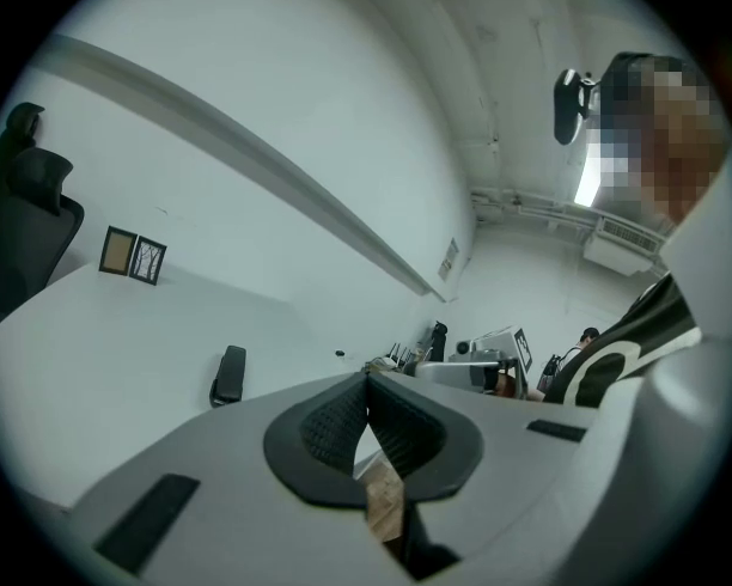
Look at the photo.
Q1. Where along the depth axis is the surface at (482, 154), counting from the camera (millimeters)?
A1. 1371mm.

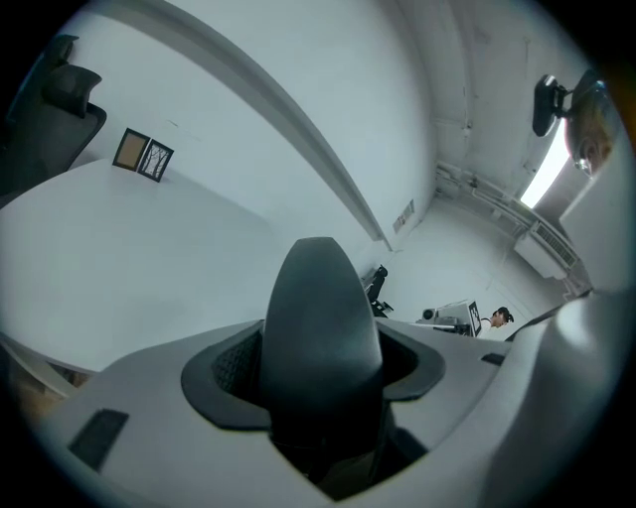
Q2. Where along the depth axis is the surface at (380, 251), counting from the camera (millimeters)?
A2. 2384mm.

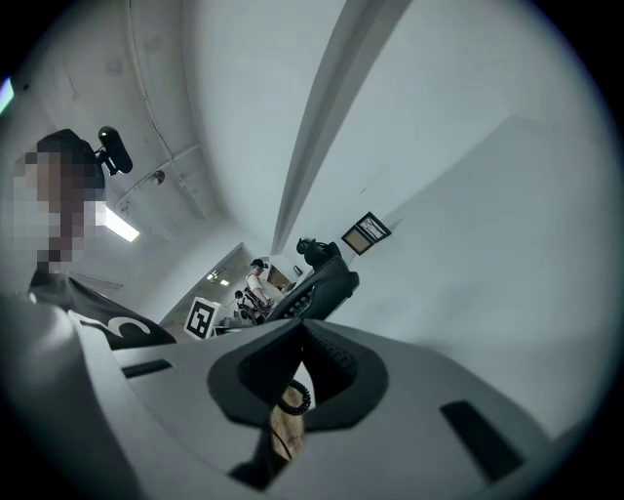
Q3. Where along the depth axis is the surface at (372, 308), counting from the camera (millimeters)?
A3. 380mm.

